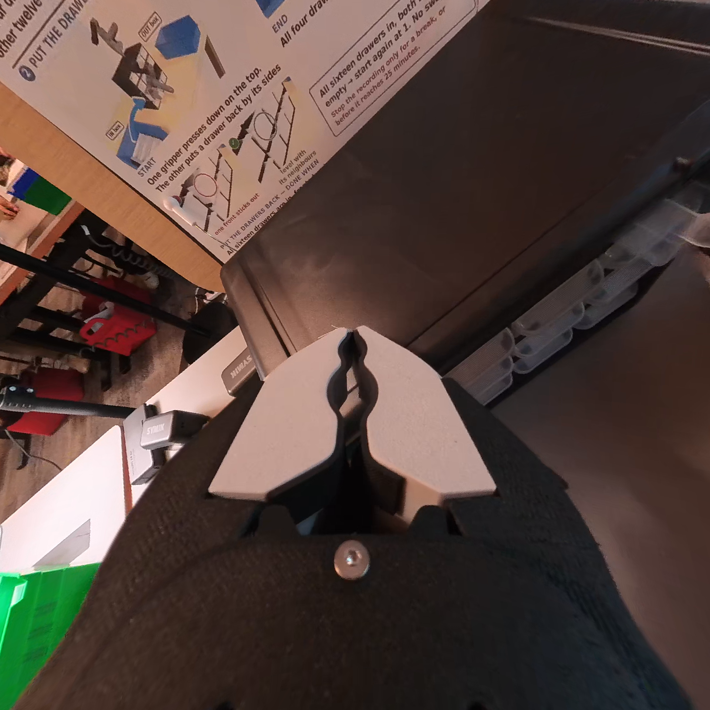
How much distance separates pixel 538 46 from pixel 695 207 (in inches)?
4.45

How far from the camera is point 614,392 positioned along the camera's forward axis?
26.7 cm

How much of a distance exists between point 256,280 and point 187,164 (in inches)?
4.45

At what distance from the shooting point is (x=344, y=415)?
0.453 ft

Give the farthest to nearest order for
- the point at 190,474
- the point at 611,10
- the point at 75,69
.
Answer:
the point at 75,69, the point at 611,10, the point at 190,474

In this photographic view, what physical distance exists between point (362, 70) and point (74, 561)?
2.596 ft

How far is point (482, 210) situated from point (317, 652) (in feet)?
0.52

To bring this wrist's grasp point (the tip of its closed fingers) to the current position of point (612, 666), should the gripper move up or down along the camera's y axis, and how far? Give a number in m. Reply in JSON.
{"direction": "down", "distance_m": 0.050}

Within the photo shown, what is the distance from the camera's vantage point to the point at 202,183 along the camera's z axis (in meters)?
0.23

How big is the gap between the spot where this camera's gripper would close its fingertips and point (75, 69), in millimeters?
229

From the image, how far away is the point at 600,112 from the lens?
12.7 centimetres

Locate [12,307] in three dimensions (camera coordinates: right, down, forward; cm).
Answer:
(-157.8, -21.7, 137.2)

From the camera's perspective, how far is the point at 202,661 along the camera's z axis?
4.0cm

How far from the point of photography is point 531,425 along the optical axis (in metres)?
0.29

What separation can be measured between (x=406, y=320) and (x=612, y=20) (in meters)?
0.17

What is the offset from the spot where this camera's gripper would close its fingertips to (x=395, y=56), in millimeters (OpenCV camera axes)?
(30, -203, 69)

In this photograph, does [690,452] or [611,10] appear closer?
[611,10]

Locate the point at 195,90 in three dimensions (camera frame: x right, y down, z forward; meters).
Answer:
(-0.104, -0.173, 0.195)

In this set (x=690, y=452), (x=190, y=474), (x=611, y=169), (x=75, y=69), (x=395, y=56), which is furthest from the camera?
(x=690, y=452)

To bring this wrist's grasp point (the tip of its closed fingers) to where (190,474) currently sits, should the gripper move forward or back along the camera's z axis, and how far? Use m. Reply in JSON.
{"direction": "back", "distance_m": 0.076}

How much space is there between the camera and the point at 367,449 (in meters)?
0.07

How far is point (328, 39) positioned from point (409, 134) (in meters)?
0.10

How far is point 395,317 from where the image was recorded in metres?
0.14

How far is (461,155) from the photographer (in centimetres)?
15.3

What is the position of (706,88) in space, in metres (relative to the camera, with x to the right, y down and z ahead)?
(0.132, -0.100, 0.112)

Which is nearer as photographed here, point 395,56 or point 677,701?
point 677,701

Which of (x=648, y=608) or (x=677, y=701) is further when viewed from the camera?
(x=648, y=608)
